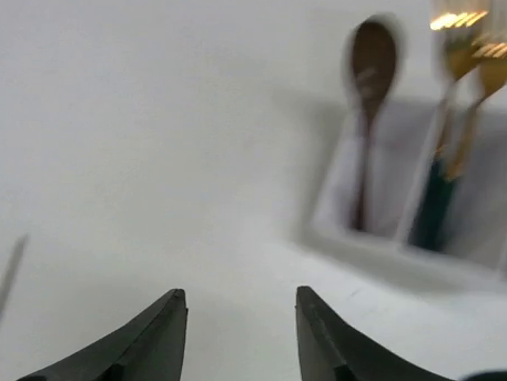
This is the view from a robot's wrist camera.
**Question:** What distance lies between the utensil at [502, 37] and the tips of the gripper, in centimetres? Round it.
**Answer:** About 20 centimetres.

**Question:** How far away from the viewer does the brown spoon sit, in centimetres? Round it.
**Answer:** I'd say 26 centimetres.

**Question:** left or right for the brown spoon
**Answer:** Going by the photo, right.

